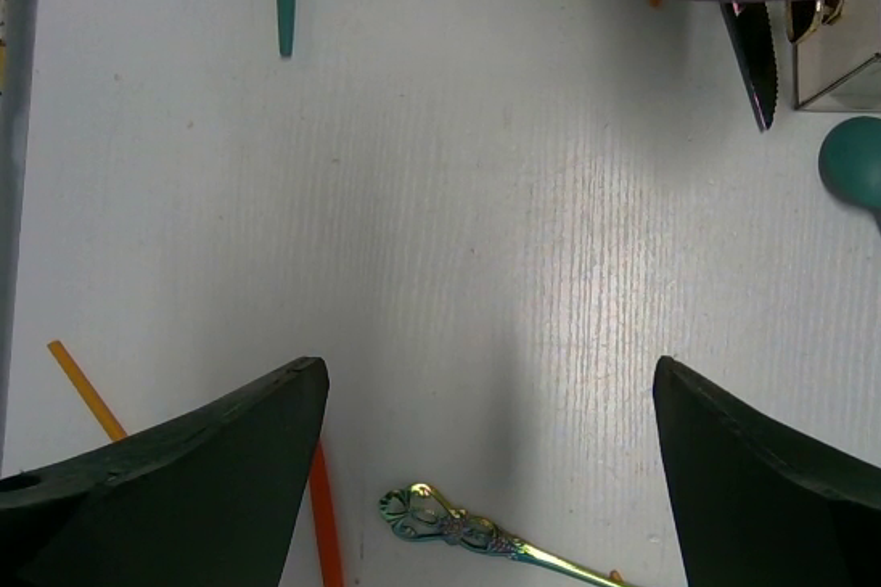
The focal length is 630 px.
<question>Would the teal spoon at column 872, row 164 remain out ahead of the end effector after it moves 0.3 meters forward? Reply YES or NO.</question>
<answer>NO</answer>
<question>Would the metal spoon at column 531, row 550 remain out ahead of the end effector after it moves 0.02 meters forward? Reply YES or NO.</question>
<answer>NO</answer>
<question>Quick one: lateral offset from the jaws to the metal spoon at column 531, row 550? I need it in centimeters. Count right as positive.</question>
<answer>1.3</answer>
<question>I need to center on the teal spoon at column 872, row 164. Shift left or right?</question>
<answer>right</answer>
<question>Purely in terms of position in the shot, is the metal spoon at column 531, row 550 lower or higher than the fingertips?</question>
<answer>lower</answer>
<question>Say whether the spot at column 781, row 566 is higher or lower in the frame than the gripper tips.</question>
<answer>lower</answer>
